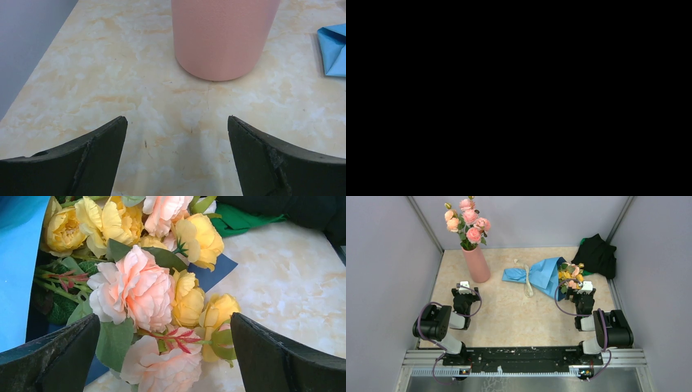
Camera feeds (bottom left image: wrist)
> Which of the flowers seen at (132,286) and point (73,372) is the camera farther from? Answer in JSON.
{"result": "flowers seen at (132,286)"}
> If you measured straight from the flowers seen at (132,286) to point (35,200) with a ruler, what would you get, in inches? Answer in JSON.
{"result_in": 5.3}
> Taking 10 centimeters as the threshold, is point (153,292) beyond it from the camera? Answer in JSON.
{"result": true}
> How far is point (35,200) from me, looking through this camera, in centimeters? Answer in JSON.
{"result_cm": 19.8}
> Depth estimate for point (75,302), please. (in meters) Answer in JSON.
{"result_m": 0.195}
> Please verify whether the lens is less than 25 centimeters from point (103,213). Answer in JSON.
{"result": true}
